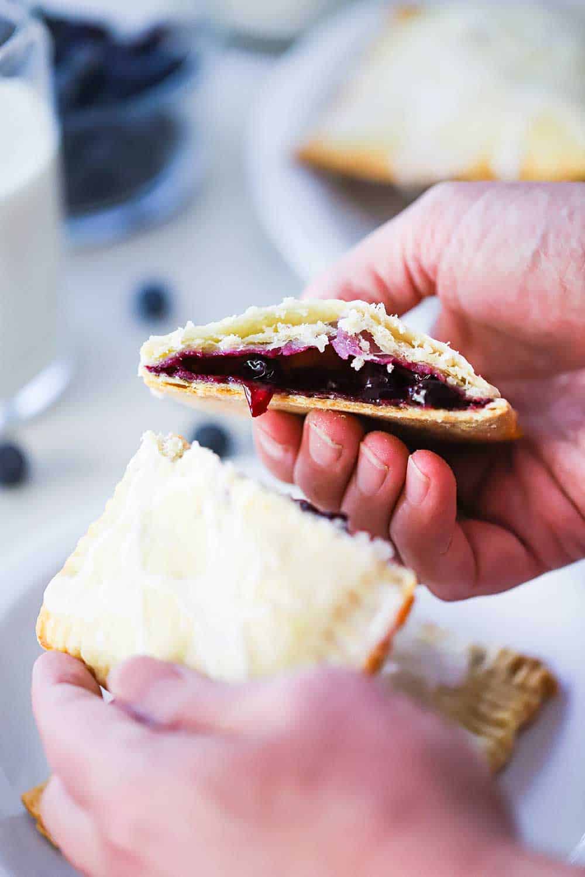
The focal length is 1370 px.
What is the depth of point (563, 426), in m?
0.445
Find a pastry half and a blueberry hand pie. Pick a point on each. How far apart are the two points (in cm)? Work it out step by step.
Pastry half: at (329, 369), depth ≈ 37.1 cm
Blueberry hand pie: at (221, 577), depth ≈ 31.7 cm
Gap across the image ≈ 5.7 cm
Depth gap = 37.1 − 31.7 = 5.4 cm
Distance = √(gap across the image² + depth gap²) = √(5.7² + 5.4²) = 7.9 cm
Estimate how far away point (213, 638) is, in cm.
31.4
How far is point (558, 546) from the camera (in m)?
0.432
